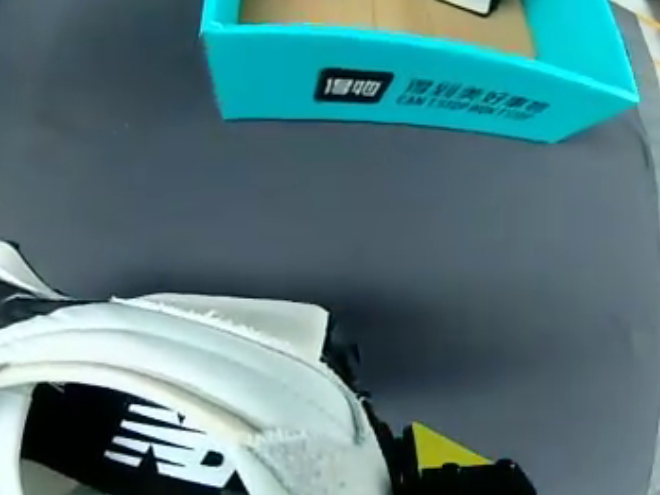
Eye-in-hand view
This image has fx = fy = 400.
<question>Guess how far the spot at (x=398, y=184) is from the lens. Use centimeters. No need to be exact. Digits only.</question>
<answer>37</answer>
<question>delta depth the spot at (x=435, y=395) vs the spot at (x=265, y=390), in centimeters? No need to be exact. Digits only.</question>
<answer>28</answer>
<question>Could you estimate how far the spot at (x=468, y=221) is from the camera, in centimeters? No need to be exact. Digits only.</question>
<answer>38</answer>
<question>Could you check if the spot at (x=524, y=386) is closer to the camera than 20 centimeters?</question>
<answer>nope</answer>
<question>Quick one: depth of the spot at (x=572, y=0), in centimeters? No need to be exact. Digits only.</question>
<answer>33</answer>
